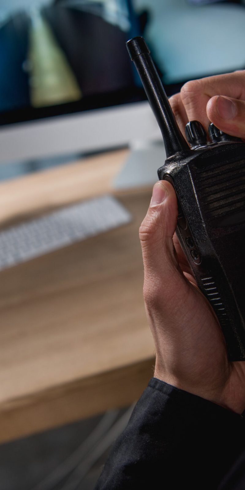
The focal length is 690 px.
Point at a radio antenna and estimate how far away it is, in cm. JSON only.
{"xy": [156, 96], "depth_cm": 42.6}
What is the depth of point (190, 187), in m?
0.397
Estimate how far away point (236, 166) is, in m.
0.401
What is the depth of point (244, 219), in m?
0.398
